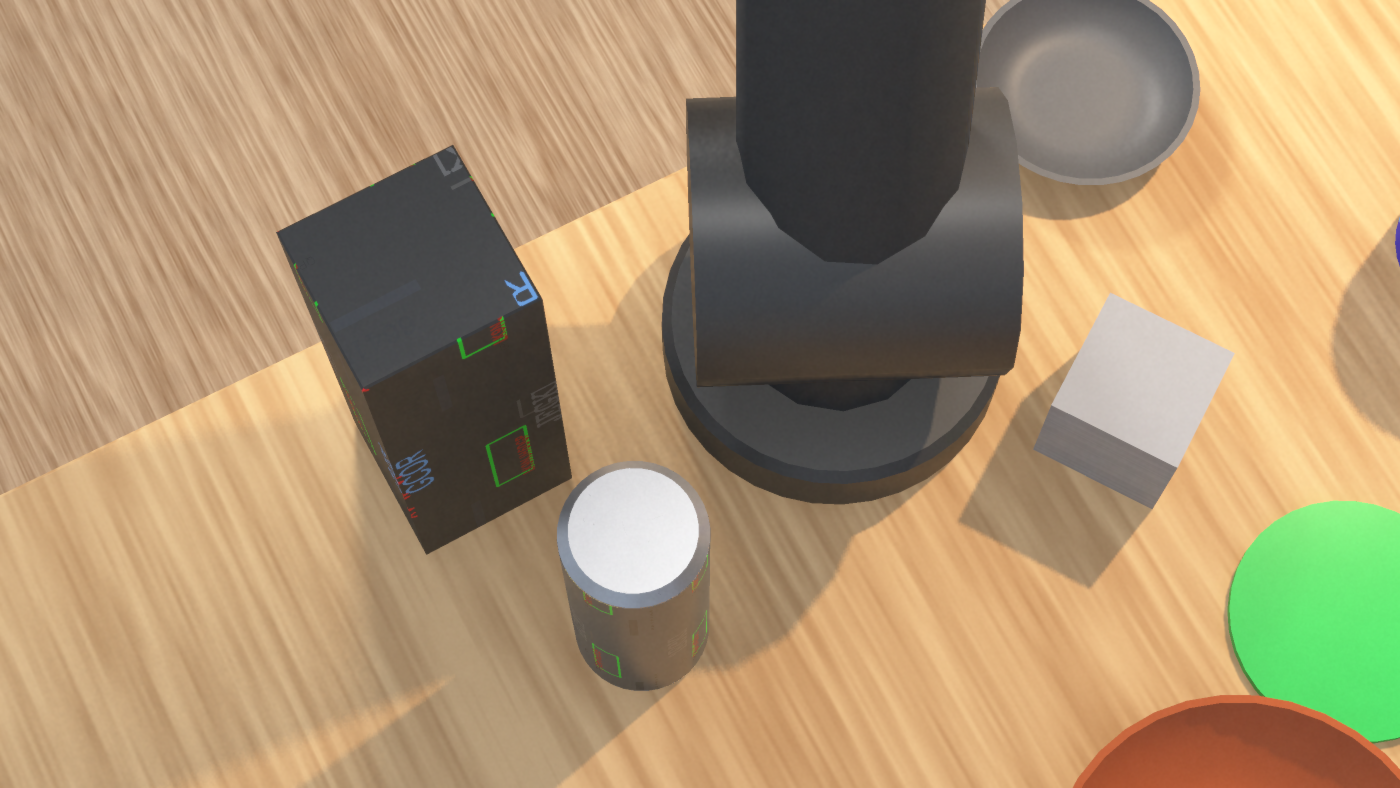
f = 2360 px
[INFO] real distance the bowl at pixel <1091, 85> to the cube at pixel <1132, 400>: 16.9 centimeters.
[INFO] lens-to-can at pixel <637, 573> distance: 80.6 centimeters.
[INFO] camera-to-cube at pixel <1132, 400> distance: 91.3 centimeters.
[INFO] depth to the bowl at pixel <1091, 85>: 101.5 centimeters.
[INFO] spatial distance the box at pixel <435, 345> to the can at pixel <637, 573>: 10.6 centimeters.
